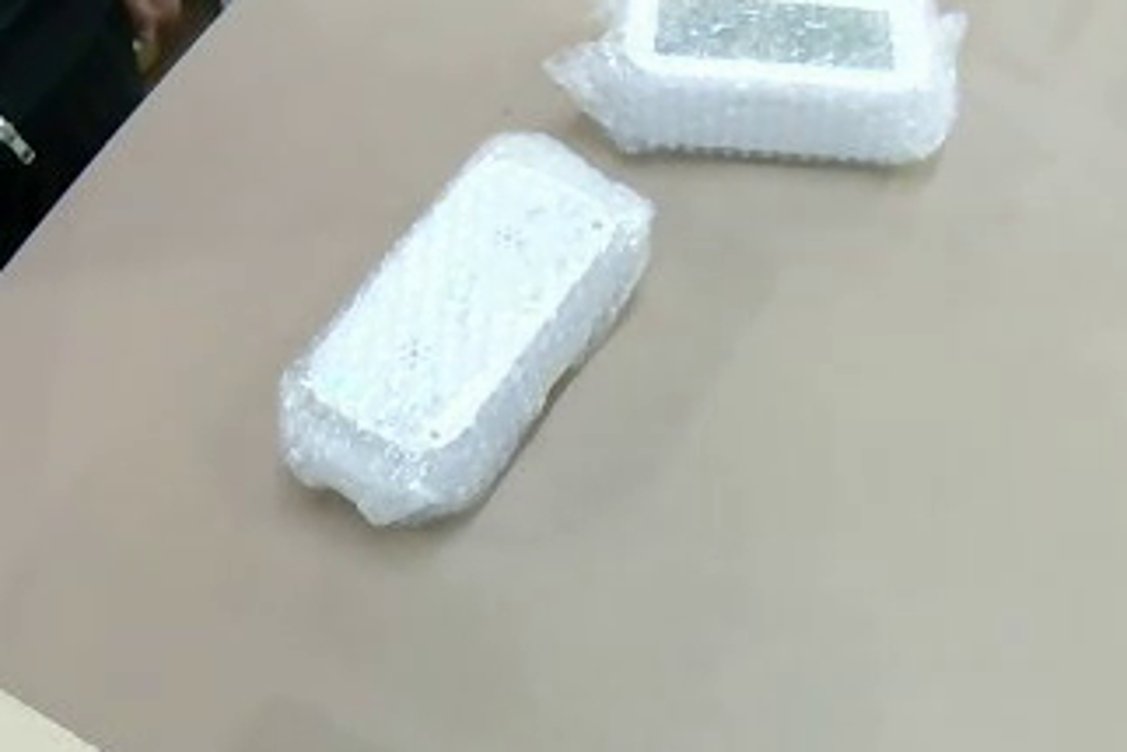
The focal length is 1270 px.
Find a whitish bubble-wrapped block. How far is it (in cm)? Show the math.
Pixel: (407, 407)
Endpoints: (380, 267), (546, 396)
Apparent size = √((546 - 380)² + (396 - 267)²) = 210 px
Physical size ≈ 8.4 cm
Distance from the camera = focal length × physical size / apparent size = 1270 × 8.4 / 210 = 50.8 cm
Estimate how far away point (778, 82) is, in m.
0.53
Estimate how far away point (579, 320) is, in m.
0.50
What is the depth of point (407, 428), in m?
0.47
